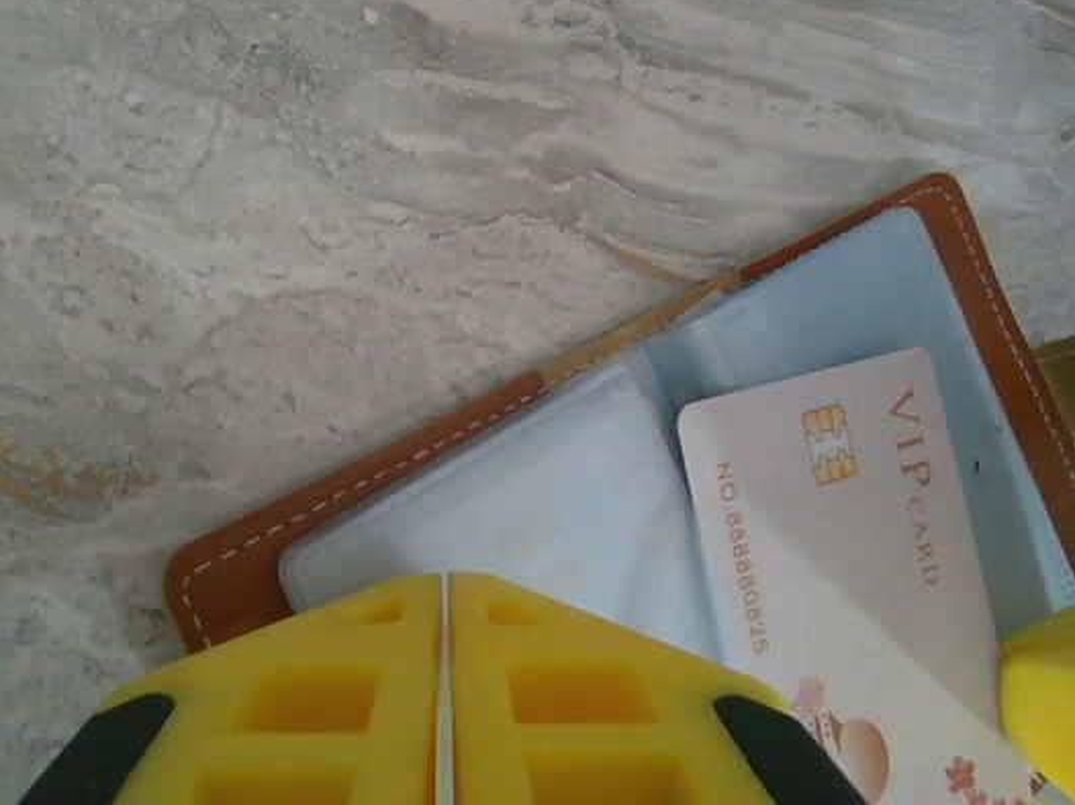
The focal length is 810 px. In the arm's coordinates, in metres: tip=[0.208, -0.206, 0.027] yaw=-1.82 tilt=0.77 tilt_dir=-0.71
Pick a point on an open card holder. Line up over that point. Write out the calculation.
Open card holder: pixel (589, 479)
Going straight down, the gripper lands at: (397, 602)
Error right in the picture ~ 0.023 m
Error up in the picture ~ 0.016 m
Picture right, in the arm's axes = (cos(yaw), sin(yaw)) = (cos(-1.82), sin(-1.82)) = (-0.247, -0.969)
Picture up, in the arm's axes = (-sin(yaw), cos(yaw)) = (0.969, -0.247)
Move = error right * picture right + error up * picture up = 0.023 * (-0.247, -0.969) + 0.016 * (0.969, -0.247) = (0.010, -0.026) m
Goal = tip + move = (0.208, -0.206) + (0.010, -0.026) = (0.218, -0.232) m
Distance to move = sqrt(0.010**2 + (-0.026)**2) = 0.028 m
Lined up to begin with (within 0.02 m)? 0.028 >= 0.02, so no
